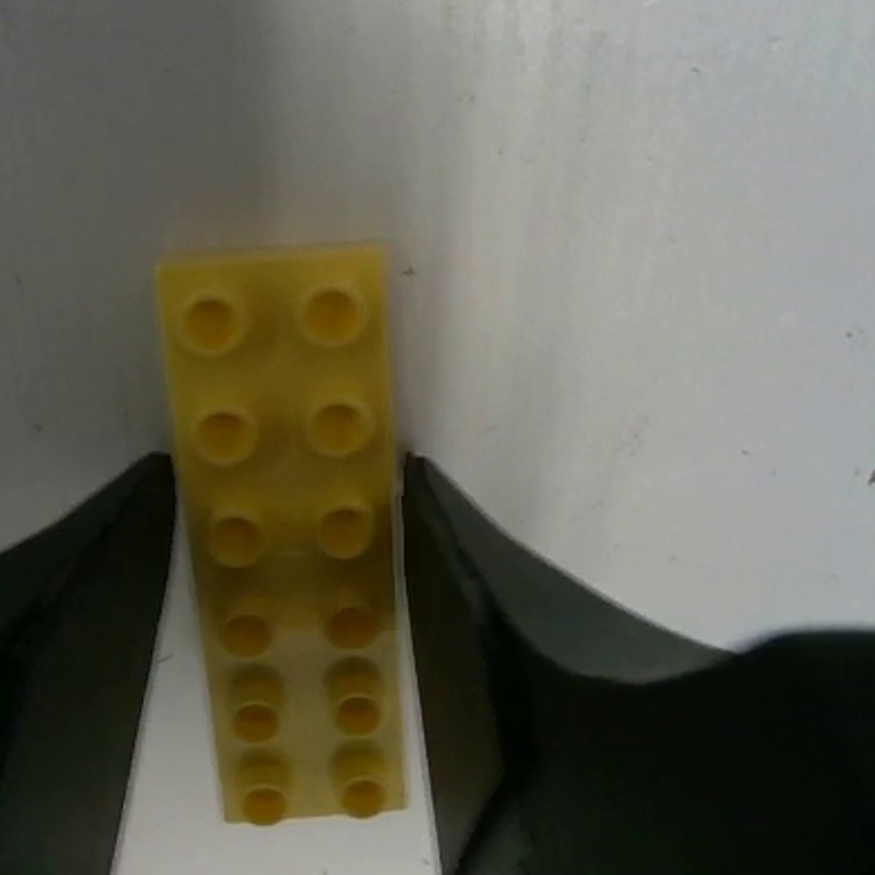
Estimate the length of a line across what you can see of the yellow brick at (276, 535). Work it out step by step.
Actual span ≈ 3.1 cm
Endpoints: (189, 541), (390, 529)
Span in pixels = √((390 − 189)² + (541 − 529)²) = 201 px
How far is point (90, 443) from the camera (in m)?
0.147
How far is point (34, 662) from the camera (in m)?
0.079
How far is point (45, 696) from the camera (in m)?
0.082
